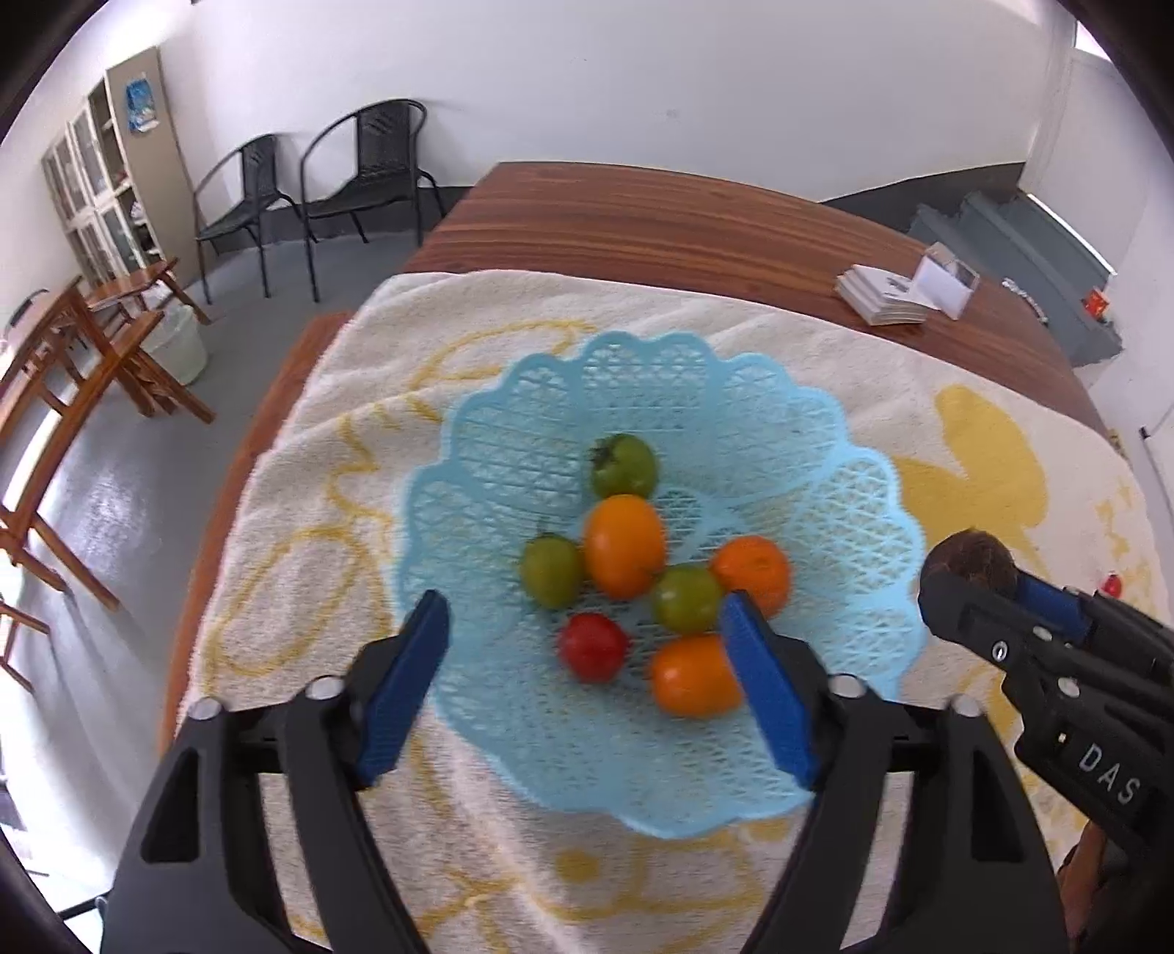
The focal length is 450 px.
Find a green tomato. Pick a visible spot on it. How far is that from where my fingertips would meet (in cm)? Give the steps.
Where the fingertips would meet: at (581, 597), depth ~ 13.1 cm
Green tomato: at (552, 561), depth ~ 17.9 cm
Forward = object depth - fingertip depth = 17.9 - 13.1 = 4.8 cm
Right of the fingertips ~ -1.2 cm
Down from the fingertips ~ -0.2 cm
Distance = sqrt(forward**2 + right**2 + down**2) = sqrt(4.8**2 + (-1.2)**2 + (-0.2)**2) = 5.0 cm
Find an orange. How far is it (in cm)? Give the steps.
Position in the image: (625, 551)
Edges: (614, 496), (635, 596)
Size in the image = sqrt((635 - 614)**2 + (596 - 496)**2) = 102 px
Real size ~ 4.2 cm
Distance = focal length * real size / size in the image = 450 * 4.2 / 102 = 18.5 cm
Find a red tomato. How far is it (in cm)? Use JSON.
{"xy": [593, 647], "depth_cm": 16.2}
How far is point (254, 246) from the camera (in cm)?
204.9
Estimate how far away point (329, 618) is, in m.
0.185
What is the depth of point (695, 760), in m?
0.140
